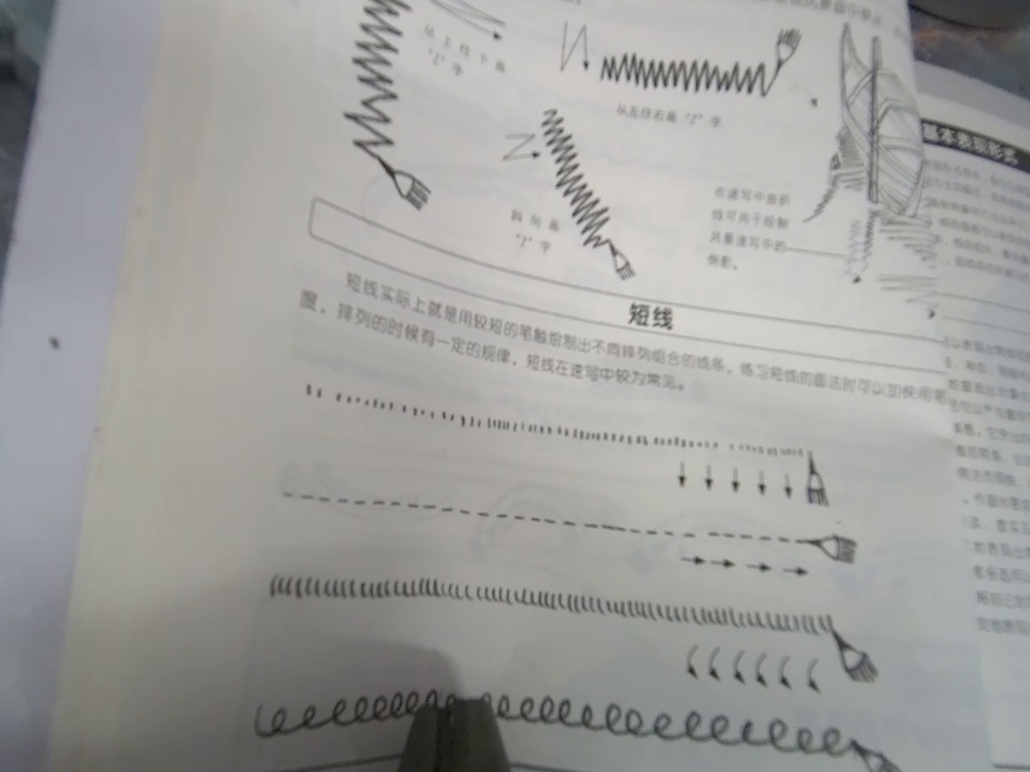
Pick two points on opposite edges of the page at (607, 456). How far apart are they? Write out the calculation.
Real size ≈ 18.1 cm
Edges: (94, 456), (953, 456)
Apparent size = 953 − 94 = 859 px
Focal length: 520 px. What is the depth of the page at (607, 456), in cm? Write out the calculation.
Distance = focal length × real size / apparent size = 520 × 18.1 / 859 = 11.0 cm
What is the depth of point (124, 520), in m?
0.086
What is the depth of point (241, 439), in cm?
9.4
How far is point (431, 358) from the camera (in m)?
0.107
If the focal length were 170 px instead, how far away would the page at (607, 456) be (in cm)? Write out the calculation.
Distance = focal length × real size / apparent size = 170 × 18.1 / 859 = 3.6 cm
